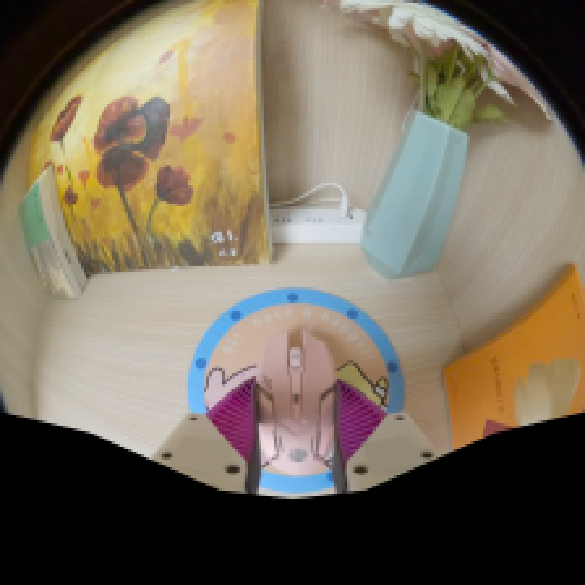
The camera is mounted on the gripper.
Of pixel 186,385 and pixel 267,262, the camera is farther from pixel 267,262.
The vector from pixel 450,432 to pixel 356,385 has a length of 13 cm.
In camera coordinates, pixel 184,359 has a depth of 22 cm.
